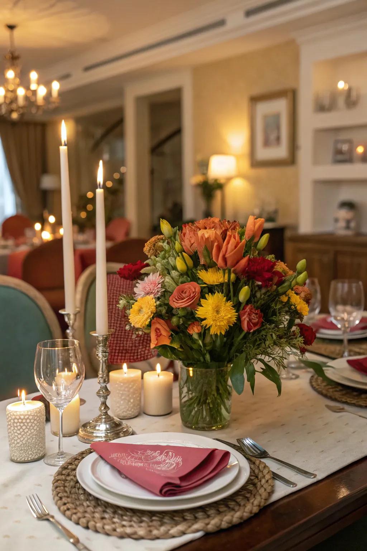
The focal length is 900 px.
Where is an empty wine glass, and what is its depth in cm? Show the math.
Position in the image: (59, 381)
Edges: (57, 465), (59, 339)
Apparent span = √((59 − 57)² + (465 − 339)²) = 126 px
Real span ≈ 21.7 cm
Depth = focal length × real span / apparent span = 900 × 21.7 / 126 = 155.0 cm
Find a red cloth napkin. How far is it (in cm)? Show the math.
Position in the image: (164, 465)
Edges: (90, 446), (220, 470)
Apparent span = √((220 − 90)² + (470 − 446)²) = 132 px
Real span ≈ 21.3 cm
Depth = focal length × real span / apparent span = 900 × 21.3 / 132 = 145.2 cm
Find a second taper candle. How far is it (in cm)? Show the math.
Position in the image: (100, 258)
Edges: (100, 161), (100, 334)
Apparent span = 334 − 161 = 173 px
Real span ≈ 31.3 cm
Depth = focal length × real span / apparent span = 900 × 31.3 / 173 = 162.8 cm
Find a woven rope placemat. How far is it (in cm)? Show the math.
Position in the image: (158, 521)
Edges: (59, 507), (265, 502)
Apparent span = √((265 − 59)² + (507 − 502)²) = 206 px
Real span ≈ 31.4 cm
Depth = focal length × real span / apparent span = 900 × 31.4 / 206 = 137.2 cm
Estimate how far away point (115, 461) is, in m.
1.466
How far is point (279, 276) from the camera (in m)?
1.631
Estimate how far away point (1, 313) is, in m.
2.260
